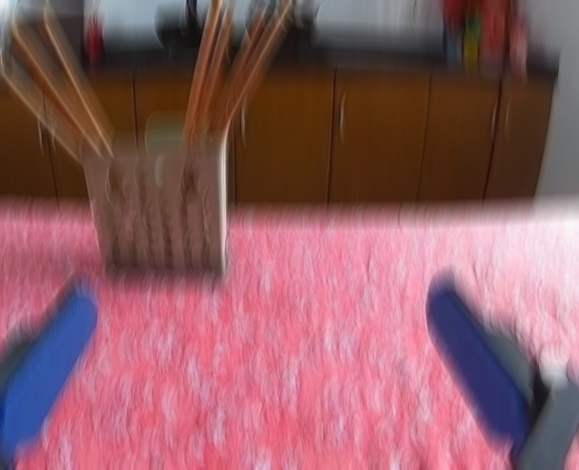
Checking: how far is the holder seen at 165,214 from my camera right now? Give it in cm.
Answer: 35.5
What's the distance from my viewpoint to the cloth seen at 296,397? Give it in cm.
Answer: 27.0
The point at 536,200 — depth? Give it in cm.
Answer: 183.0
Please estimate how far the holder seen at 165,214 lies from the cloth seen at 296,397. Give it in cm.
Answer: 20.0
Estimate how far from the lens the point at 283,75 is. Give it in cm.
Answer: 137.3
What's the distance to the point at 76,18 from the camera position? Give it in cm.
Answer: 154.3
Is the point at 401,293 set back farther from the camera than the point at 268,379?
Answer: yes
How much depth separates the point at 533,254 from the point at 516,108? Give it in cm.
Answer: 111.9
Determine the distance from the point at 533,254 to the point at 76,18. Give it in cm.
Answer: 205.8
